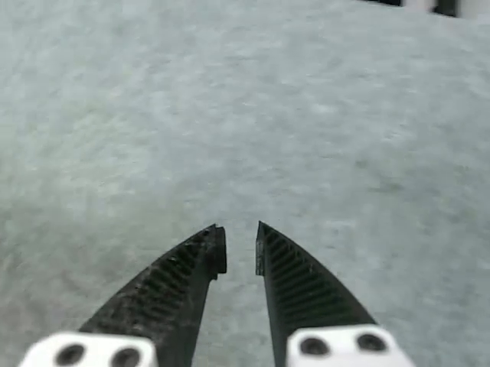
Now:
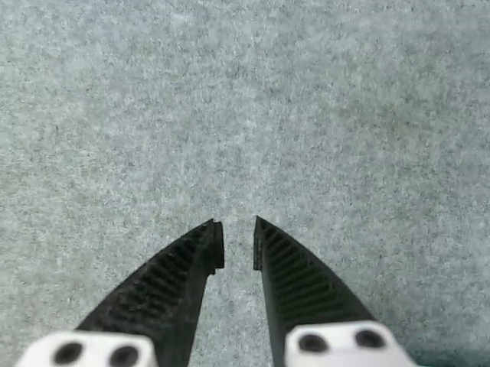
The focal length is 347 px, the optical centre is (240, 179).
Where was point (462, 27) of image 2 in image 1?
out of view
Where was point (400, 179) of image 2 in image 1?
out of view
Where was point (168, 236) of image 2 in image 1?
hidden
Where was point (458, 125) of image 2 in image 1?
out of view
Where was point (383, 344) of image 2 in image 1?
on the gripper
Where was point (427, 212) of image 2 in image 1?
out of view
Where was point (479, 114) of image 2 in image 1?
out of view
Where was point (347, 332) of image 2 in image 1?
on the gripper
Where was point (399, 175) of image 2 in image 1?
out of view
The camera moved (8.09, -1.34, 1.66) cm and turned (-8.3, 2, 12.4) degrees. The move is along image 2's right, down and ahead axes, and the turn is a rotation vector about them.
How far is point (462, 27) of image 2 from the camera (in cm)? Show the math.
In image 1: out of view, so can't triangulate
Depth by eye ≈ 24.3 cm
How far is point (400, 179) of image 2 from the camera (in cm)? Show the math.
In image 1: out of view, so can't triangulate
Depth by eye ≈ 25.1 cm
